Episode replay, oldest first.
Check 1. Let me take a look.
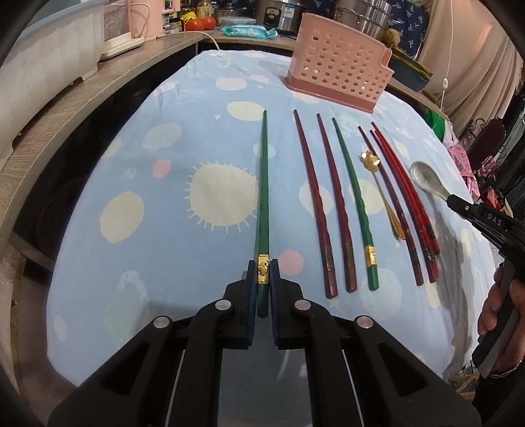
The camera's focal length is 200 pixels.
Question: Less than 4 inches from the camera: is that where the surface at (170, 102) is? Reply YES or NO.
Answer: NO.

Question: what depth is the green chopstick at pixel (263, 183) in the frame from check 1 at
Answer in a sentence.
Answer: From the lens, the green chopstick at pixel (263, 183) in the frame from check 1 is about 7.0 inches away.

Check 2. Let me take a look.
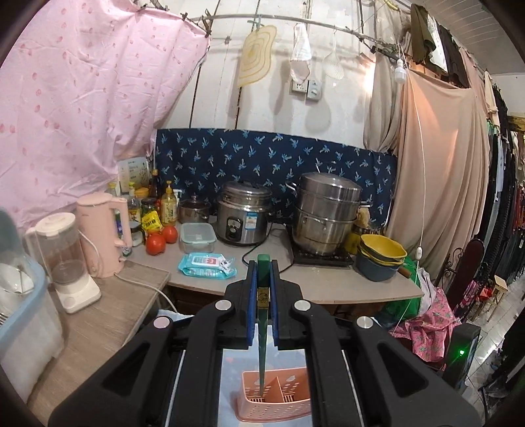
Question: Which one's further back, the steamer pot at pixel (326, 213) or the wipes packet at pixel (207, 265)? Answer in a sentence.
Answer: Between the steamer pot at pixel (326, 213) and the wipes packet at pixel (207, 265), the one lying at greater depth is the steamer pot.

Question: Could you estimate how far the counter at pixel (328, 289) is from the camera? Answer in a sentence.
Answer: The counter at pixel (328, 289) sits 26.7 inches from the camera.

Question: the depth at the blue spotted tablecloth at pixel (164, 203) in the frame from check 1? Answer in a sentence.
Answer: From the lens, the blue spotted tablecloth at pixel (164, 203) in the frame from check 1 is about 6.0 inches away.

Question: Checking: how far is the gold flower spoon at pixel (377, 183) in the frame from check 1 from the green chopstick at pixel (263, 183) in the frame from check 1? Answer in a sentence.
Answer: A string stretched from the gold flower spoon at pixel (377, 183) in the frame from check 1 to the green chopstick at pixel (263, 183) in the frame from check 1 would measure 5.4 inches.

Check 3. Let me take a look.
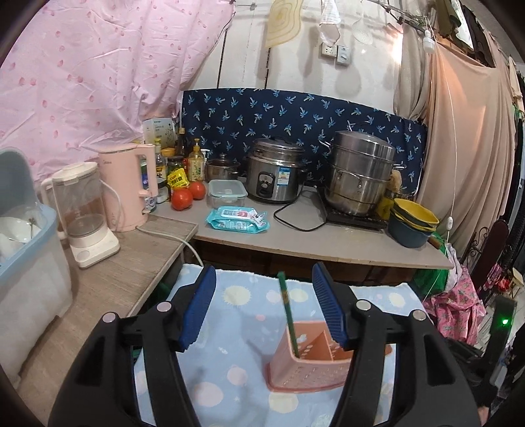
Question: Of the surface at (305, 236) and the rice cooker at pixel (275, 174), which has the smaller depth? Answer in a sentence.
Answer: Between the surface at (305, 236) and the rice cooker at pixel (275, 174), the lens is nearest to the surface at (305, 236).

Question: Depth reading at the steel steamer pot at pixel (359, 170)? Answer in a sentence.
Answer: The z-distance from the camera to the steel steamer pot at pixel (359, 170) is 27.2 inches.

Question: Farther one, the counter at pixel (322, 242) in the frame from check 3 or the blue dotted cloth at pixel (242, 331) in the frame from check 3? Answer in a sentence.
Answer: Of the counter at pixel (322, 242) in the frame from check 3 and the blue dotted cloth at pixel (242, 331) in the frame from check 3, the one farther from the camera is the counter.

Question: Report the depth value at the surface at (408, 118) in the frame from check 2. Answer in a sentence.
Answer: The distance from the camera to the surface at (408, 118) in the frame from check 2 is 33.2 inches.

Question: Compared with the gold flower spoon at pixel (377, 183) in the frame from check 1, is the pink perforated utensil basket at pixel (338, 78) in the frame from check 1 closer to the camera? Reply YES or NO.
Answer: NO.

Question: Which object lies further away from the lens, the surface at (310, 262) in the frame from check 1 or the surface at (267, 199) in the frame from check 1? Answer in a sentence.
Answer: Of the two, the surface at (310, 262) in the frame from check 1 and the surface at (267, 199) in the frame from check 1, the farther is the surface at (267, 199) in the frame from check 1.

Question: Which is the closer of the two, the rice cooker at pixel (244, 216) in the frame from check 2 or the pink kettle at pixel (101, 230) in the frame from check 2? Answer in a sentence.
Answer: In the depth comparison of the rice cooker at pixel (244, 216) in the frame from check 2 and the pink kettle at pixel (101, 230) in the frame from check 2, the closer one is the pink kettle.

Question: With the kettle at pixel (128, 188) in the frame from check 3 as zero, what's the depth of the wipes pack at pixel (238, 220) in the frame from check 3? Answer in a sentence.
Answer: With the kettle at pixel (128, 188) in the frame from check 3 set to zero depth, the wipes pack at pixel (238, 220) in the frame from check 3 sits at 6.8 inches.

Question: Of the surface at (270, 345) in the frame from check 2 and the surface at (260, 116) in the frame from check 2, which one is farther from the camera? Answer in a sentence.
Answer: Comparing the surface at (270, 345) in the frame from check 2 and the surface at (260, 116) in the frame from check 2, the more distant object is the surface at (260, 116) in the frame from check 2.

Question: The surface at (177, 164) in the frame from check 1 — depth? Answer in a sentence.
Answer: The distance from the camera to the surface at (177, 164) in the frame from check 1 is 6.9 inches.

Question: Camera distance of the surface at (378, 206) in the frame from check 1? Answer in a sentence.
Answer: The depth of the surface at (378, 206) in the frame from check 1 is 7.5 inches.

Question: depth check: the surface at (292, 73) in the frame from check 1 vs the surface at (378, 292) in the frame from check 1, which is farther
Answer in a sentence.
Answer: As for the surface at (292, 73) in the frame from check 1 and the surface at (378, 292) in the frame from check 1, the farther away is the surface at (292, 73) in the frame from check 1.

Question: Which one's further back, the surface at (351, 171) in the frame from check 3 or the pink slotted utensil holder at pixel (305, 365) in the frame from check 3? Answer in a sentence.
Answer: Seen from the camera, of the surface at (351, 171) in the frame from check 3 and the pink slotted utensil holder at pixel (305, 365) in the frame from check 3 the further one is the surface at (351, 171) in the frame from check 3.

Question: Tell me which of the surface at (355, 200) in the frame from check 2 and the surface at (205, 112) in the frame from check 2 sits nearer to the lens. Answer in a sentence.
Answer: From the camera's viewpoint, the closer of the surface at (355, 200) in the frame from check 2 and the surface at (205, 112) in the frame from check 2 is the surface at (355, 200) in the frame from check 2.

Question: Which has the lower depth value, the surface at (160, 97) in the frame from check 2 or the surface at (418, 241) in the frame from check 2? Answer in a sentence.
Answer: Between the surface at (160, 97) in the frame from check 2 and the surface at (418, 241) in the frame from check 2, the lens is nearest to the surface at (160, 97) in the frame from check 2.

